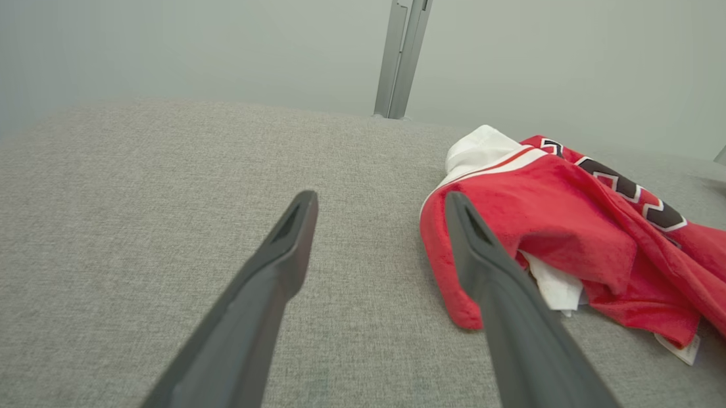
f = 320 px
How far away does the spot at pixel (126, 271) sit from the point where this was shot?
about 0.187 metres
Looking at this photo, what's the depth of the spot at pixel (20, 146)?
about 0.274 metres
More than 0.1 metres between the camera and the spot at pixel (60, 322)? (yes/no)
yes
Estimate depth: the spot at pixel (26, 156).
about 0.261 metres
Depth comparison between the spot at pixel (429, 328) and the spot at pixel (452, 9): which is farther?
the spot at pixel (452, 9)
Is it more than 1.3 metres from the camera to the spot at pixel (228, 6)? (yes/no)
no
